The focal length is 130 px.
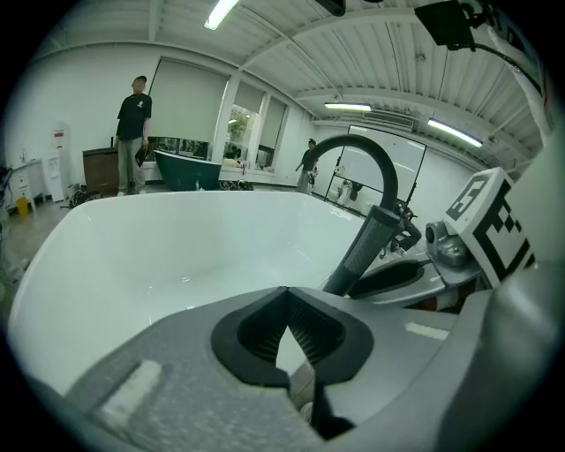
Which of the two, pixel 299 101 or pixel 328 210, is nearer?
pixel 328 210

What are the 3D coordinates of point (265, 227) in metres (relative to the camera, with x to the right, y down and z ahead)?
(-0.134, 0.023, 0.918)

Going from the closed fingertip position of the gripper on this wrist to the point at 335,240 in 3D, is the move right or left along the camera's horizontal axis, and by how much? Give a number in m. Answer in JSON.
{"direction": "right", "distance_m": 0.366}

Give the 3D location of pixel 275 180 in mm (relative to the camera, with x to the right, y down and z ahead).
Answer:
(-270, -1343, 4000)

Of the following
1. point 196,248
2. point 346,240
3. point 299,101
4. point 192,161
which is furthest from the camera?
point 299,101

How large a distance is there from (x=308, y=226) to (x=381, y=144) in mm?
1699

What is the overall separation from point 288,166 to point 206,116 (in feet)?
8.76

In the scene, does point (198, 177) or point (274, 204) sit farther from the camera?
point (198, 177)

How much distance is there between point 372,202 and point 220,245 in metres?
3.82

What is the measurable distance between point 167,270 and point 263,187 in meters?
3.21

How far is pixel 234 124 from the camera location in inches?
102.91

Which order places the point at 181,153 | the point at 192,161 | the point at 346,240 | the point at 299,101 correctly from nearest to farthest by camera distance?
1. the point at 346,240
2. the point at 192,161
3. the point at 181,153
4. the point at 299,101

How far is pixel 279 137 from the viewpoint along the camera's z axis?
345.0 cm

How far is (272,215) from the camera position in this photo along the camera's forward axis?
93.8 centimetres

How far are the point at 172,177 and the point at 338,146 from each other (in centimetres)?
244.7

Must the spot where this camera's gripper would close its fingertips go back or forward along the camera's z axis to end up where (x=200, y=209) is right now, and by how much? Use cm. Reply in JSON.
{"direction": "forward", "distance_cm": 47.8}

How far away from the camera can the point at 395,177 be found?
0.17 metres

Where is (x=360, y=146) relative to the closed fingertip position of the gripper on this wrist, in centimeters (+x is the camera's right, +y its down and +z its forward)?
(11.9, -18.2, 7.8)

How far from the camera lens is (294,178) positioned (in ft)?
14.76

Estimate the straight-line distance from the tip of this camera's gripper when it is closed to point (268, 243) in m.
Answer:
0.88

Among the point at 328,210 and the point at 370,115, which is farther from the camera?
the point at 370,115

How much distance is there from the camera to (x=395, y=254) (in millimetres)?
1846

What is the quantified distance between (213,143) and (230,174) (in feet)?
2.66

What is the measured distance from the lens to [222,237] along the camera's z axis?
71.3 cm

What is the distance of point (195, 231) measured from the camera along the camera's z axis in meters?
0.60

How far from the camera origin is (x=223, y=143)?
8.349ft

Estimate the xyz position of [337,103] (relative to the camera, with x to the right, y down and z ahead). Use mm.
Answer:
(1203, -2741, 2310)
